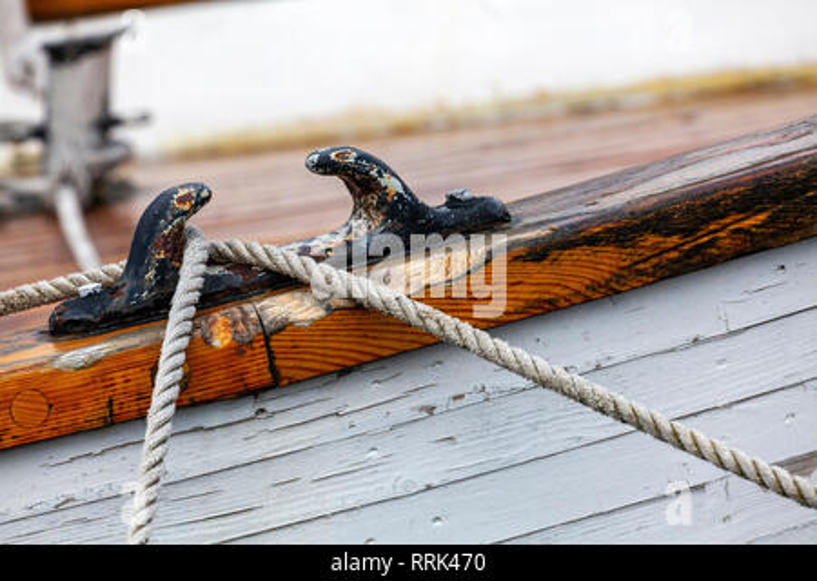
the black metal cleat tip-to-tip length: 0.290 m
